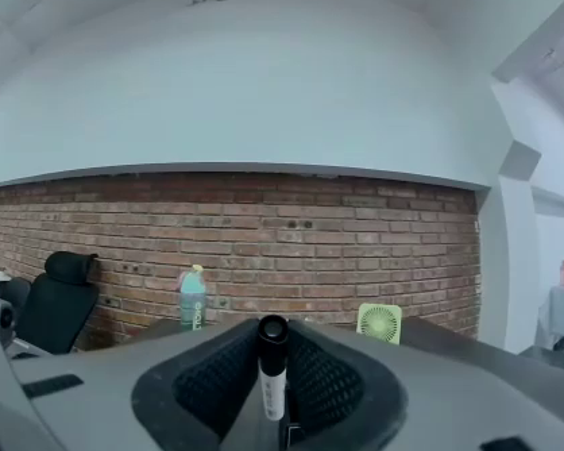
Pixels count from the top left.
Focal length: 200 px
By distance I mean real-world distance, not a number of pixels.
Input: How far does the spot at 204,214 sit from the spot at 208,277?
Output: 0.283 m
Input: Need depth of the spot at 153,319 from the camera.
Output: 0.799 m
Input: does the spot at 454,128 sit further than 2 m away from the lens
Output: no
